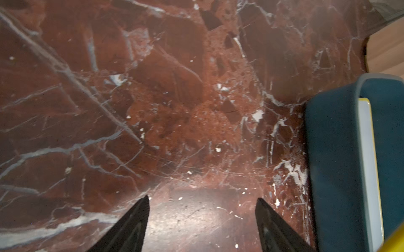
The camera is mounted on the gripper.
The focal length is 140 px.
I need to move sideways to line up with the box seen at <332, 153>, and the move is 184 mm right.
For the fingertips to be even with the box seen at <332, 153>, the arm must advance 98 mm.
